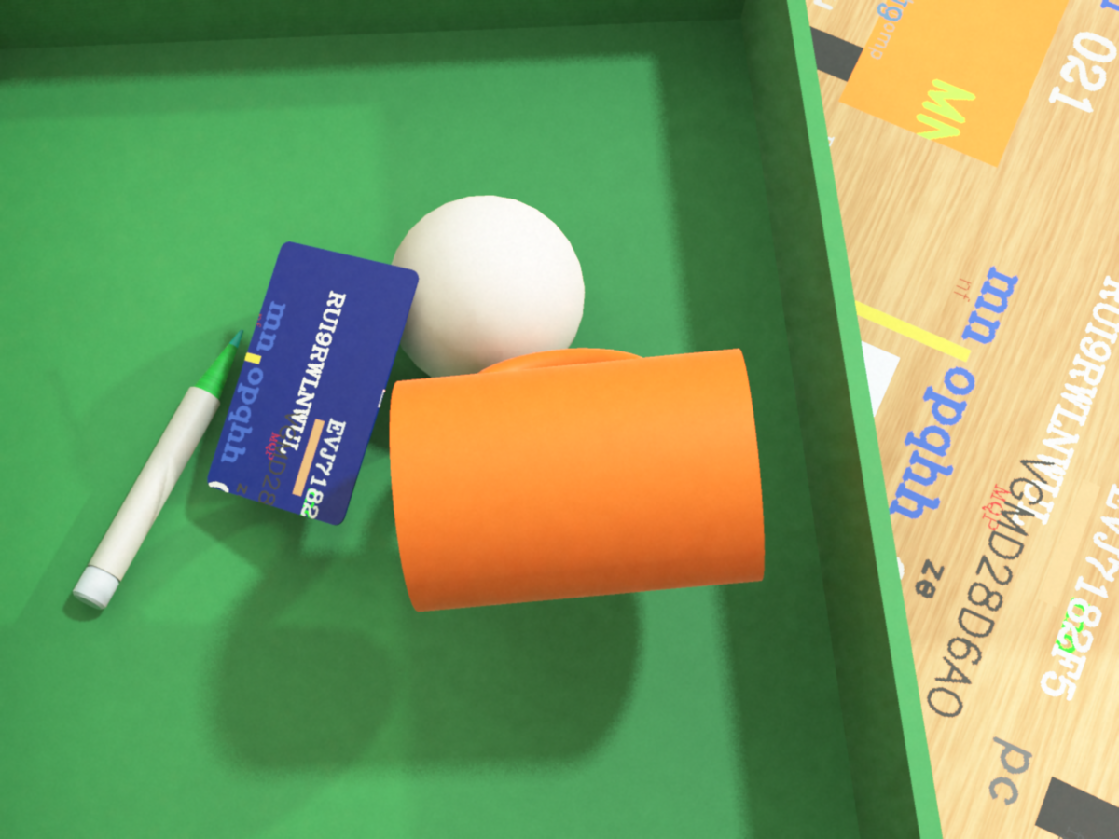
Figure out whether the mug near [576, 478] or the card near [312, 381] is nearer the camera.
The mug.
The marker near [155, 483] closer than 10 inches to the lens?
Nope.
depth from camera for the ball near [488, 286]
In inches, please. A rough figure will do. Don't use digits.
Twenty-one inches.
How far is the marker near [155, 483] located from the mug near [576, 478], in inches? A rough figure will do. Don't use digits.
Seven inches.
